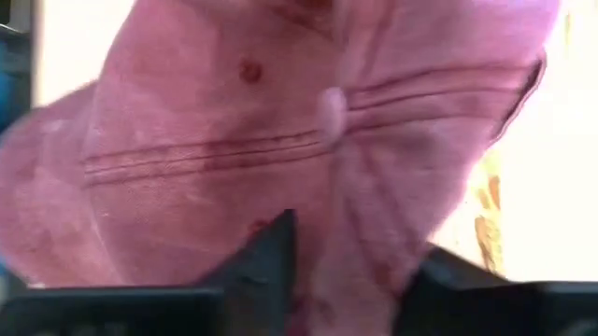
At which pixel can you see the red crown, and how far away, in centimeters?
(279, 140), 12.3 centimeters

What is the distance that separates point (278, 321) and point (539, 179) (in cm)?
14.6

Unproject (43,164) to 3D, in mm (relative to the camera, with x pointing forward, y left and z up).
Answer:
(142, 124, 2)

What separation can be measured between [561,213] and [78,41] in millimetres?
292

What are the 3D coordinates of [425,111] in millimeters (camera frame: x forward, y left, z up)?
(79, -32, 15)

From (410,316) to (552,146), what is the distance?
13.2cm

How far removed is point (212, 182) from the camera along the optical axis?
0.13 metres

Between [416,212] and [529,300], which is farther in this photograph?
[416,212]

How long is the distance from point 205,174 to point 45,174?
81mm

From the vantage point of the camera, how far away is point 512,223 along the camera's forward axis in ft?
0.48

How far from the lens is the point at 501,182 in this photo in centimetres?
14.9

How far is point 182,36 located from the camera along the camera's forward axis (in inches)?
5.27

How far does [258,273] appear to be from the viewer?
0.201ft

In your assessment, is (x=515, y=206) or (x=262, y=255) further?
(x=515, y=206)

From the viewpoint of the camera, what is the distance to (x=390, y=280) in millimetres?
78

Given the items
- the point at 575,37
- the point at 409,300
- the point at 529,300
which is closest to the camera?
the point at 529,300

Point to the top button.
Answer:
(329, 106)

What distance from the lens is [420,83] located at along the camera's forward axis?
0.264 ft

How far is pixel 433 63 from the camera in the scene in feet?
0.26
